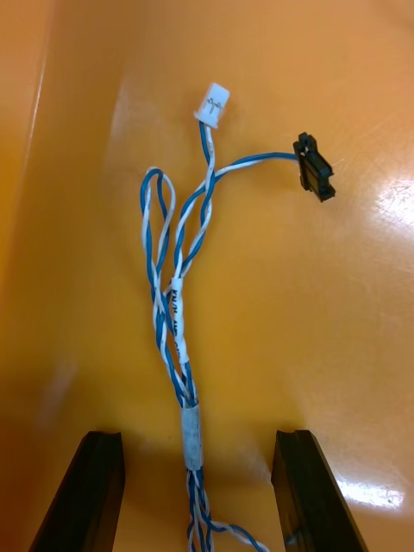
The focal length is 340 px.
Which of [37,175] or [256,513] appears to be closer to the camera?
[37,175]

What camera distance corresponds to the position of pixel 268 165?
0.085 m

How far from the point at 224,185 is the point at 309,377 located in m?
0.059

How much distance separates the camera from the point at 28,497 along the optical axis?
107 mm

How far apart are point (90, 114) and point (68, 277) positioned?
4.2 cm

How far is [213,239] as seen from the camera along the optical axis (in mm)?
89

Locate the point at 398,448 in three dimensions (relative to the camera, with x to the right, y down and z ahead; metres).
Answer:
(0.061, 0.053, 0.103)

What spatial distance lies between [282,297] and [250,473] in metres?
0.058

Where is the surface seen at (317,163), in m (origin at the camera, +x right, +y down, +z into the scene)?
(0.025, -0.023, 0.070)

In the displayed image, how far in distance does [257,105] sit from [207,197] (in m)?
0.026

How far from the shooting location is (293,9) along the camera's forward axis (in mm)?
78

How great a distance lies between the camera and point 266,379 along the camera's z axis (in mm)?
98

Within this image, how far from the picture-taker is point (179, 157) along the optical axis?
0.279ft

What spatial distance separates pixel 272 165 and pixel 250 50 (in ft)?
0.088

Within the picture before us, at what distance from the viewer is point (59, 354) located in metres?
0.097

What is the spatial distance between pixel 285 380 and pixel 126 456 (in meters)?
0.054

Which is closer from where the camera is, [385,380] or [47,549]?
[47,549]

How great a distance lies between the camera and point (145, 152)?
0.085m

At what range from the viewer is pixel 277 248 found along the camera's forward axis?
9.0cm

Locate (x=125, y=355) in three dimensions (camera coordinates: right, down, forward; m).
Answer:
(-0.021, 0.023, 0.097)
